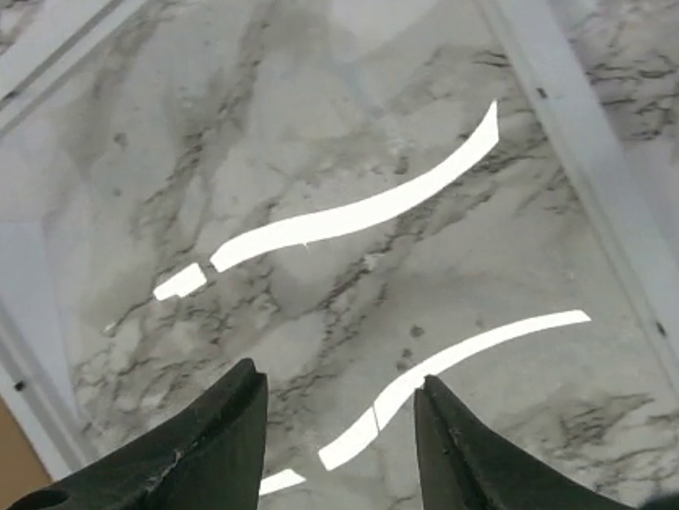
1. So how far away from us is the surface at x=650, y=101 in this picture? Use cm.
23.5 cm
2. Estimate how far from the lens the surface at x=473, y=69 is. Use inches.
10.0 in
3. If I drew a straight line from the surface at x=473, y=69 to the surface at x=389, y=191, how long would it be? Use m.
0.059 m
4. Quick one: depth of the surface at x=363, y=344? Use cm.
29.4 cm
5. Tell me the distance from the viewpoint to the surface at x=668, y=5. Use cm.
22.7 cm
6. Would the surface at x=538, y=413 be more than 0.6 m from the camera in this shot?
No
